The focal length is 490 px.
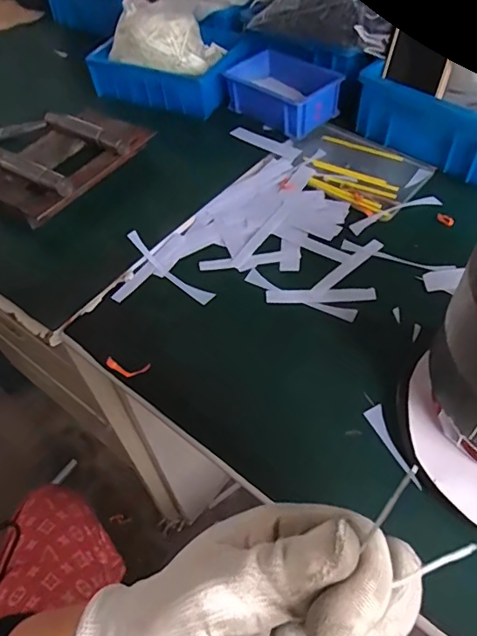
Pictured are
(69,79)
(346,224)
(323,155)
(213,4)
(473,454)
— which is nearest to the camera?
(473,454)

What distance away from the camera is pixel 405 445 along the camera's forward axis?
0.394 metres

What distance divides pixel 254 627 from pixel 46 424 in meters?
1.305

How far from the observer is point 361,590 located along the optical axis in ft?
0.502

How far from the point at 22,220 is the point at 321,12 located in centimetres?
45.2

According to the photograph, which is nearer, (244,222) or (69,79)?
(244,222)

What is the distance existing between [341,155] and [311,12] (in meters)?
0.181

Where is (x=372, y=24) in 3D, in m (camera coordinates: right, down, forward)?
(0.165, -0.360, 0.607)

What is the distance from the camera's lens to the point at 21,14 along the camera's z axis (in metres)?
1.010

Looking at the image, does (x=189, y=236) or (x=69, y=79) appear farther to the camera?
(x=69, y=79)

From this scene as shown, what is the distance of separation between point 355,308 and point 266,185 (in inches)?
8.17

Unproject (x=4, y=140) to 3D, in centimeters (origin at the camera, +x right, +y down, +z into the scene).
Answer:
(-34.1, -25.9, 72.0)

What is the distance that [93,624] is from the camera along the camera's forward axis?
0.214 m

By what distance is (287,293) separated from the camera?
0.510m

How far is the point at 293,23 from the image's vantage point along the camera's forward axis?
64.0 cm

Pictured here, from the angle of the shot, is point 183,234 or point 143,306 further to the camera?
point 183,234

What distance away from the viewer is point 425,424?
39.8cm

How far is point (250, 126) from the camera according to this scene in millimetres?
698

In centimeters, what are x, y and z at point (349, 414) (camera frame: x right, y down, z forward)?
(9.6, 8.3, 42.6)

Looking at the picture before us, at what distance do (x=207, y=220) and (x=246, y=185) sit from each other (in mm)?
73

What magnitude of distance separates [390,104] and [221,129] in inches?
9.24

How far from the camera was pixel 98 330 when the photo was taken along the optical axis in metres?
0.493

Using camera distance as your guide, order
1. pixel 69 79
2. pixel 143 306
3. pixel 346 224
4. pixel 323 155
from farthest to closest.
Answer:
pixel 69 79 → pixel 323 155 → pixel 346 224 → pixel 143 306
